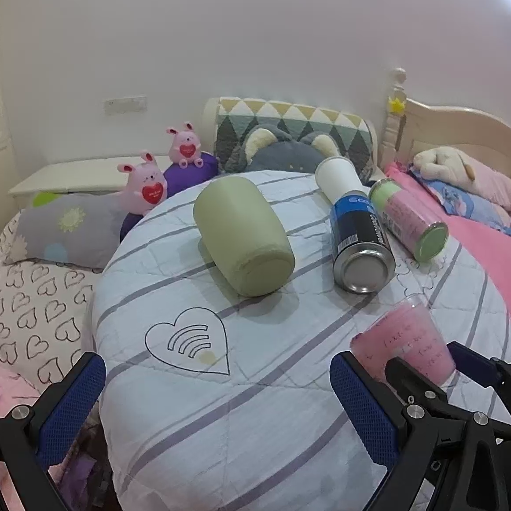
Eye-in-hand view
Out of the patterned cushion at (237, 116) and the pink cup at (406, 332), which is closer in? The pink cup.
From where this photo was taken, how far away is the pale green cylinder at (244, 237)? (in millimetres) 217 mm.
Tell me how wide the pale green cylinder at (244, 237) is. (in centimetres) 7.1 cm.
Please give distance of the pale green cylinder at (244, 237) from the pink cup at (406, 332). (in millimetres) 144 mm.
